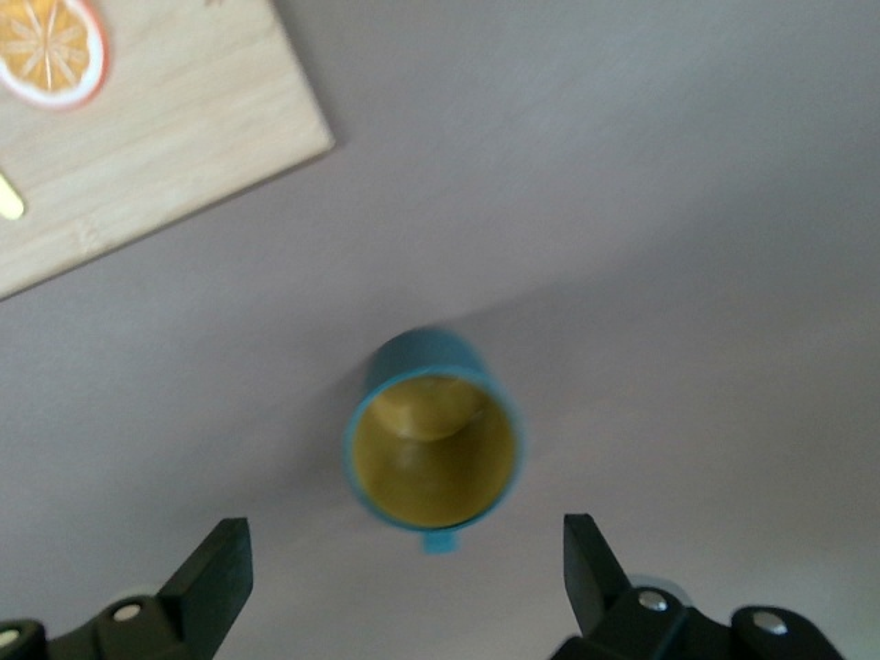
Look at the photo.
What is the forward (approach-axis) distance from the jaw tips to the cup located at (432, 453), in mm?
Something like 162 mm.
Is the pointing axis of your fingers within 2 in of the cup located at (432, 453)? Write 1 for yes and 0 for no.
1
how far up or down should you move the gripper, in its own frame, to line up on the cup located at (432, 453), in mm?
Go 34 mm down.
